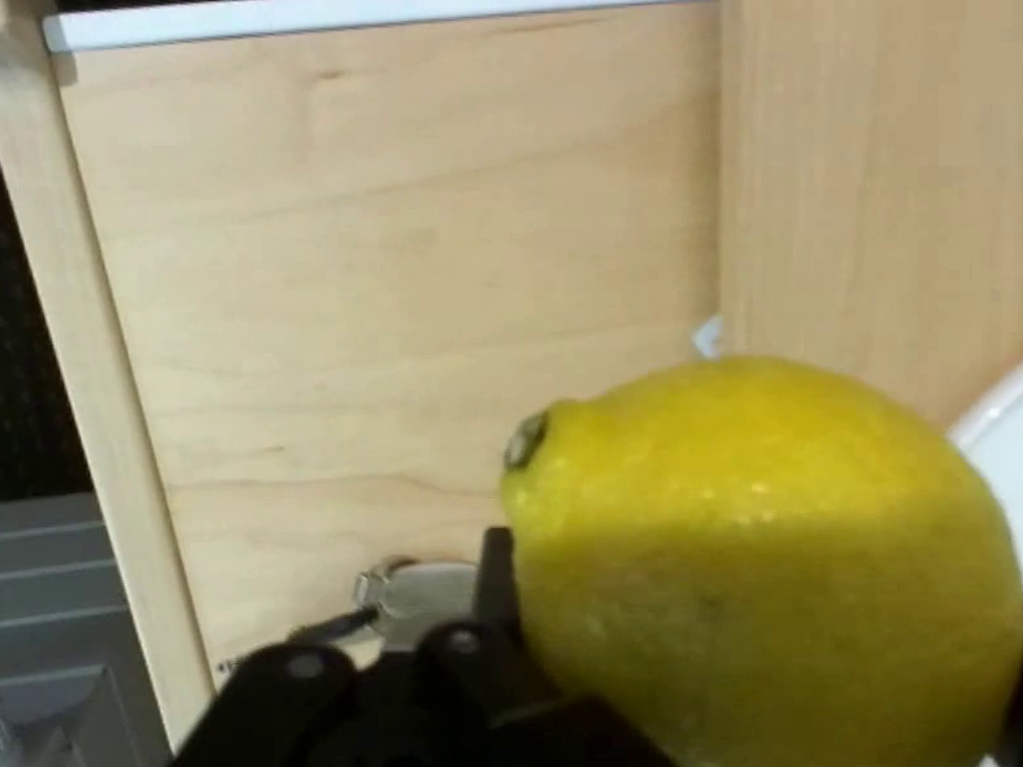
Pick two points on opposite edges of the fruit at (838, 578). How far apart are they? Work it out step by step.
Actual size ≈ 7.0 cm
Edges: (513, 570), (1022, 584)
Apparent size = √((1022 - 513)² + (584 - 570)²) = 509 px
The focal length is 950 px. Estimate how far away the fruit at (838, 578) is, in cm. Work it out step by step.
Distance from the camera = focal length · actual size / apparent size = 950 · 7.0 / 509 = 13.1 cm
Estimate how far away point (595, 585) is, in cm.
12.4
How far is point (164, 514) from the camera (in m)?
0.314
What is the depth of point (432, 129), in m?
0.277
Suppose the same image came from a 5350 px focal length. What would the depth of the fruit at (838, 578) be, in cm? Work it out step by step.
Distance from the camera = focal length · actual size / apparent size = 5350 · 7.0 / 509 = 73.6 cm
